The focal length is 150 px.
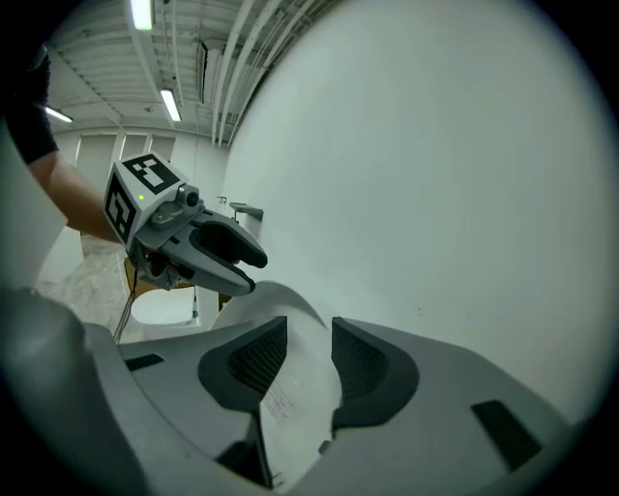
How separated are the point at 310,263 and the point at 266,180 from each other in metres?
0.451

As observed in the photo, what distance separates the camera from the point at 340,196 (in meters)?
0.248

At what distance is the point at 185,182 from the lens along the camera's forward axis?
13.6cm

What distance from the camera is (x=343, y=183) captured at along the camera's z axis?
243 millimetres

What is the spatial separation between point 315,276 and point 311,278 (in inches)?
0.53

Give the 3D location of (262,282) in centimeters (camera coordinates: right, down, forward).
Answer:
(-7.1, 5.5, 21.6)

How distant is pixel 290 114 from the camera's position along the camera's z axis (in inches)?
17.60

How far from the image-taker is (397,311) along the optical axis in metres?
0.159

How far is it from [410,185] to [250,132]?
159.6 centimetres

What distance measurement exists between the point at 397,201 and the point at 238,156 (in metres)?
2.053

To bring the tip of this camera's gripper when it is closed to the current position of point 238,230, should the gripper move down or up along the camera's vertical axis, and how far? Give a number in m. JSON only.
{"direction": "up", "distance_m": 0.076}

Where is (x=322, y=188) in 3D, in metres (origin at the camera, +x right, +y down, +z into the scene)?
(0.029, -0.120, 0.289)

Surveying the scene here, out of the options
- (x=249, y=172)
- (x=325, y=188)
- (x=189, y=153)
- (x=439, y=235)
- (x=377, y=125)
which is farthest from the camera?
(x=189, y=153)

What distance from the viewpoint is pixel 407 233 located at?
157 millimetres

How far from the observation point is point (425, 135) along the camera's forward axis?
5.10 inches

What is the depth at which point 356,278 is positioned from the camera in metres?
0.215

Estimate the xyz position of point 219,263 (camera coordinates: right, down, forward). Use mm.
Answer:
(-85, 16, 126)

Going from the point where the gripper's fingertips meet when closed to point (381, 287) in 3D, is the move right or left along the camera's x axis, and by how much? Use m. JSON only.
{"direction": "right", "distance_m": 0.104}

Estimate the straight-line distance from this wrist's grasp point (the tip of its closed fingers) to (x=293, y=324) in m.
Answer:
0.120

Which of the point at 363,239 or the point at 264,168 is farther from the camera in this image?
the point at 264,168

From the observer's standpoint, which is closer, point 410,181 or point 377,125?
point 410,181

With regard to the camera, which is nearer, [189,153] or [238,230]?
[238,230]

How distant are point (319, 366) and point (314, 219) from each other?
0.258 meters

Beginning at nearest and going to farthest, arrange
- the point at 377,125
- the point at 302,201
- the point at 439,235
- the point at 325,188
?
the point at 439,235 → the point at 377,125 → the point at 325,188 → the point at 302,201

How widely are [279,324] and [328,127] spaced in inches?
14.98

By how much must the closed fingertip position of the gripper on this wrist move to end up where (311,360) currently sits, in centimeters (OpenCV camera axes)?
(1.2, 10.3, 6.4)

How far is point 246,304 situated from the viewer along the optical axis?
0.266 m
